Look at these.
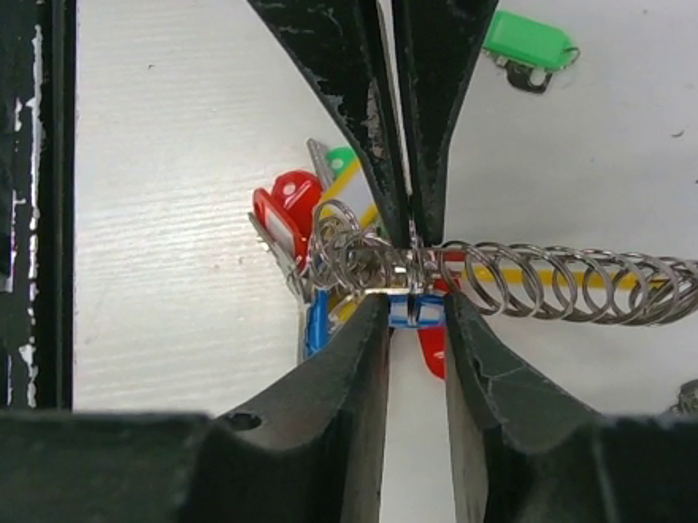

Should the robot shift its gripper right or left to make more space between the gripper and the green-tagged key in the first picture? left
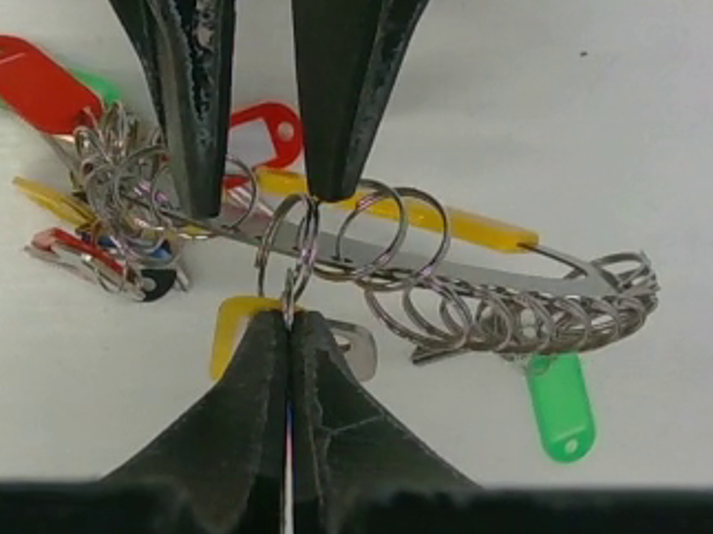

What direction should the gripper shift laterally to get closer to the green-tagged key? right
